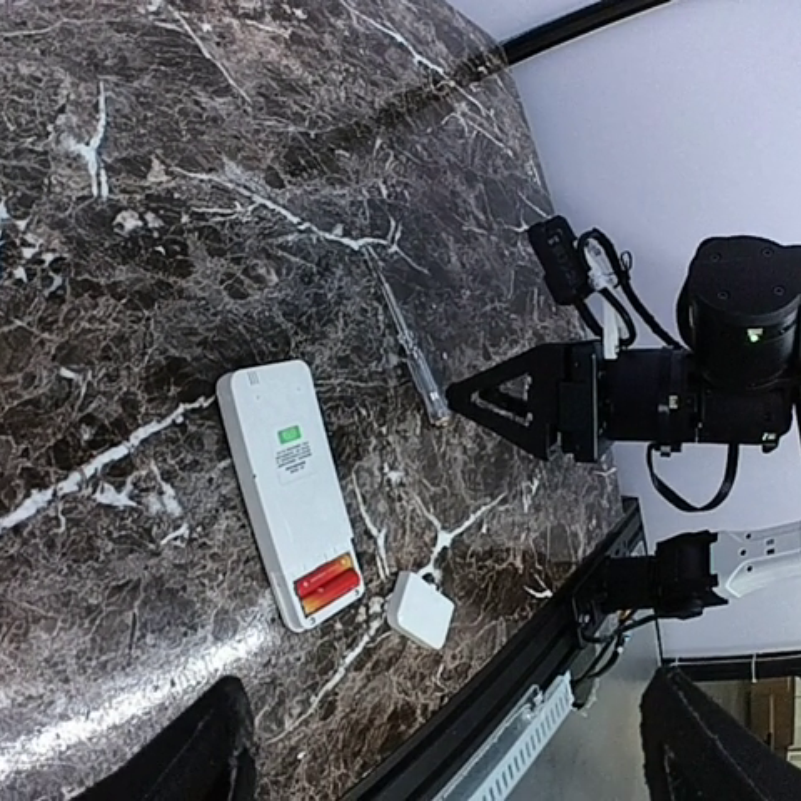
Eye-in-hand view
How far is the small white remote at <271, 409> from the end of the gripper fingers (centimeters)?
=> 20.9 cm from the fingertips.
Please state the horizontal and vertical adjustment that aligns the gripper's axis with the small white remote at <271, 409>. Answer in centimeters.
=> It's 8.6 cm to the left and 2.9 cm down in the gripper's frame.
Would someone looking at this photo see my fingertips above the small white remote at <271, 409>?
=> No.
